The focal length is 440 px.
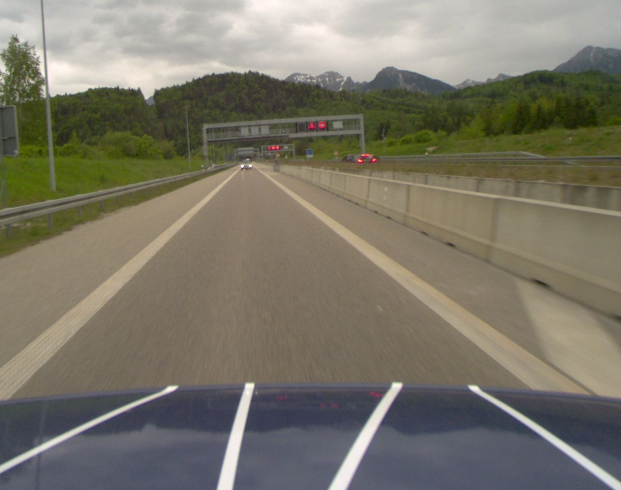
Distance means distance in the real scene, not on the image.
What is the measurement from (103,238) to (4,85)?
111 feet

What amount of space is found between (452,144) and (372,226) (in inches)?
2180

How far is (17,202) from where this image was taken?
16.0m

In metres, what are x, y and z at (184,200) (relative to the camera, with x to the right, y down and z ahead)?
(-5.50, -1.88, 18.24)

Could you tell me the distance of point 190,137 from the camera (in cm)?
6612

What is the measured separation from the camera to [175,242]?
9.07 metres

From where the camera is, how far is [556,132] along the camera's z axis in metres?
43.4

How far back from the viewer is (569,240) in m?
4.95

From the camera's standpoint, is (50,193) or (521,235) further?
(50,193)

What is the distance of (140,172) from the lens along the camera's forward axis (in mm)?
37207

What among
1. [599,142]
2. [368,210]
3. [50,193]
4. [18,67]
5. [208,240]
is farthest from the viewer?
[599,142]

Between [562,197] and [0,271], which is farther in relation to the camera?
[562,197]

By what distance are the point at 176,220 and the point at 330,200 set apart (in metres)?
6.72

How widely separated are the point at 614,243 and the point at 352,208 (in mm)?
10237

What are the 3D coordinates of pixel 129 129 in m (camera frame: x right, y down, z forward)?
(-26.70, -16.58, 59.01)

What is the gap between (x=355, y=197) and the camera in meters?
15.0

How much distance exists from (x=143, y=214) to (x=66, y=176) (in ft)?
43.4

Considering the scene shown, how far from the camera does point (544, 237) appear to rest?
5384 mm

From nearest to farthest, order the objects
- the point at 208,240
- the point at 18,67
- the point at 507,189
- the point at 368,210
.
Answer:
the point at 208,240 < the point at 507,189 < the point at 368,210 < the point at 18,67

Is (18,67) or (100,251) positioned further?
(18,67)

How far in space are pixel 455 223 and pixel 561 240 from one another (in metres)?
2.52

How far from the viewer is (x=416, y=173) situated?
18.2 metres

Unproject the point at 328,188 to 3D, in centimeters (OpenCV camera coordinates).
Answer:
(72, -265, 2047)
